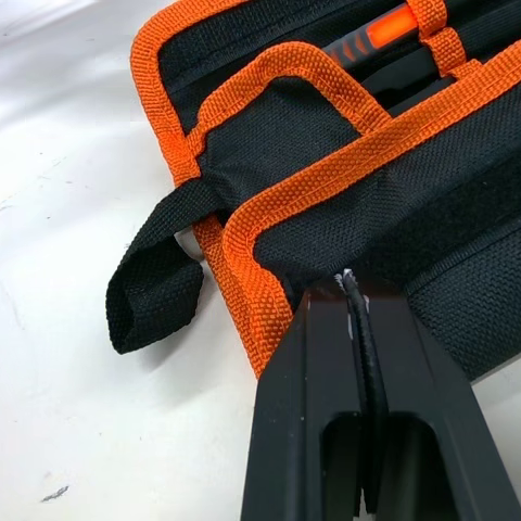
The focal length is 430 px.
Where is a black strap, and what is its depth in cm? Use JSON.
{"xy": [153, 292], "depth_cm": 10.4}
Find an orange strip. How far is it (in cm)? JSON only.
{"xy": [331, 176], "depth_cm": 11.0}
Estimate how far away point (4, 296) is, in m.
0.123
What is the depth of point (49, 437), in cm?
9.7
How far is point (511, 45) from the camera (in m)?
0.120
